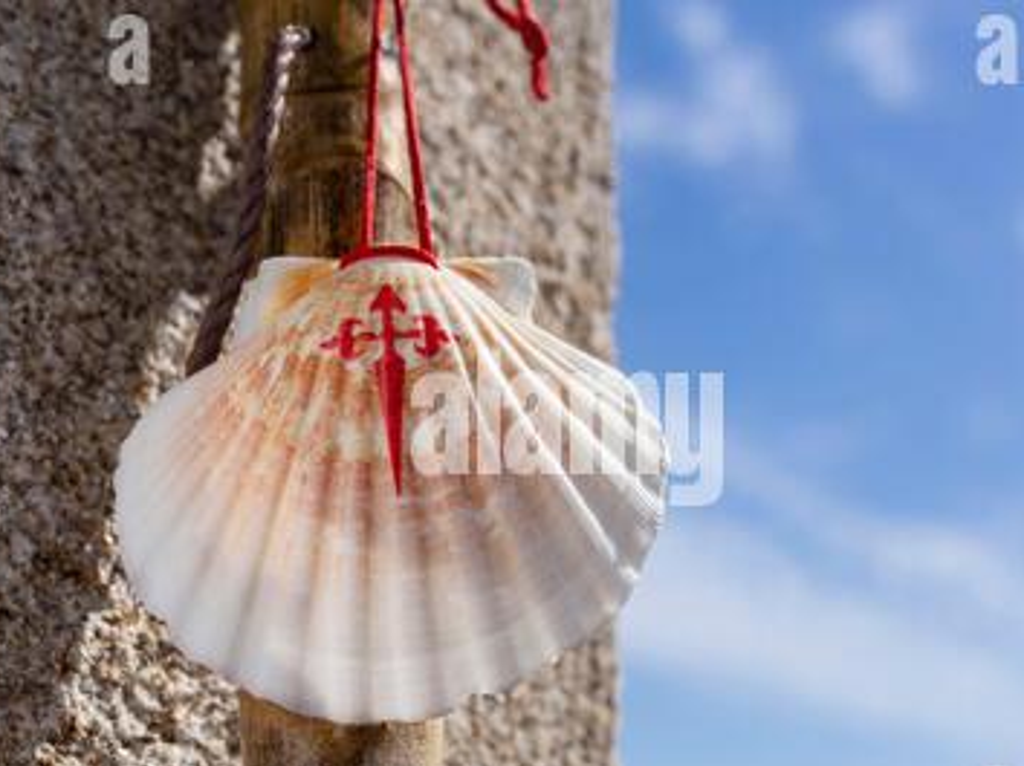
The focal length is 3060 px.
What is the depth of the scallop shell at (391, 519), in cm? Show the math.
Edges: (115, 488), (664, 488)
Physical size ≈ 10.5 cm
Size in the image = 664 − 115 = 549 px
Depth = focal length × physical size / size in the image = 3060 × 10.5 / 549 = 58.5 cm
